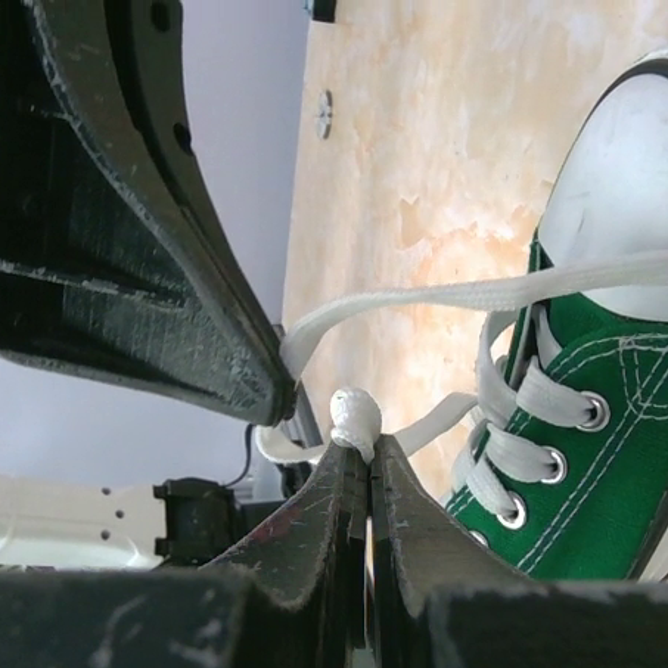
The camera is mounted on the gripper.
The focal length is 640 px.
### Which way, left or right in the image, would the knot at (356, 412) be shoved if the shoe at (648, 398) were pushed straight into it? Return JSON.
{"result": "left"}

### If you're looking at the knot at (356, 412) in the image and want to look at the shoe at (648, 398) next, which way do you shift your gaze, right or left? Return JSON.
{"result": "right"}

